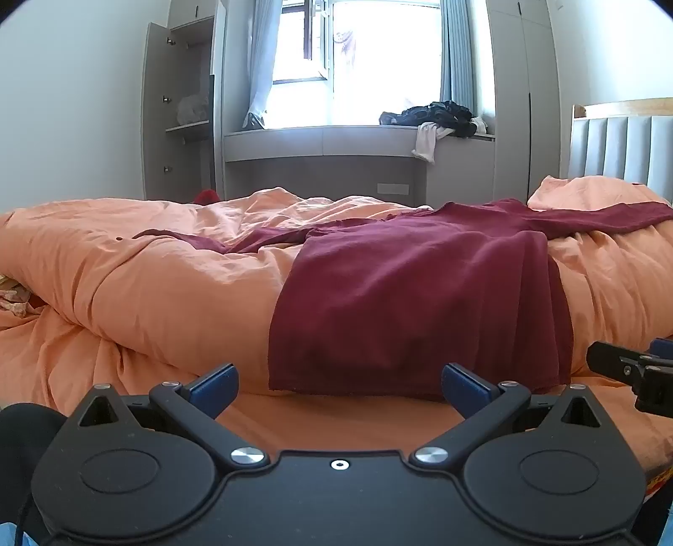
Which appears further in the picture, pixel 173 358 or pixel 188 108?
pixel 188 108

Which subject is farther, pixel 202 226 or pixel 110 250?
pixel 202 226

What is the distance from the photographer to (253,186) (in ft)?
8.130

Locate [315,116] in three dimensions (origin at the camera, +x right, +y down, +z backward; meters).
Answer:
(-0.231, -1.486, -2.395)

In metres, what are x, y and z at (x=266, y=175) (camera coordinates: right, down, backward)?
(-0.634, -0.960, -2.463)

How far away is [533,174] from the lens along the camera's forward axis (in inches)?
70.43

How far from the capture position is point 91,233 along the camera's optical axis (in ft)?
1.437

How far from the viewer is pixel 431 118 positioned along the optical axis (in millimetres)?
1746

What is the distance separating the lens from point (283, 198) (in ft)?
3.093

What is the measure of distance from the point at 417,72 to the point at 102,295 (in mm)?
2780

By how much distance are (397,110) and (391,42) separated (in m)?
0.696

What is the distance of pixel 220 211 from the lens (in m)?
0.902

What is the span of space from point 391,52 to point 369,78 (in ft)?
1.107

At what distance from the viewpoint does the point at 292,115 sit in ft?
7.832

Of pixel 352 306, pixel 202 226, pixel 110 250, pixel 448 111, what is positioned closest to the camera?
pixel 352 306

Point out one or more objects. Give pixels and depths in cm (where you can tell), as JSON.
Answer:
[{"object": "open wardrobe", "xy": [181, 109], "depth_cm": 191.1}, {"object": "window bench", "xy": [336, 142]}, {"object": "patterned cloth", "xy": [13, 300]}, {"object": "rumpled orange duvet", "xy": [168, 286], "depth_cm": 32.8}]

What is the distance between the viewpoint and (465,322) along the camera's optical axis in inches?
11.42

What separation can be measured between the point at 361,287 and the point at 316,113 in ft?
8.458
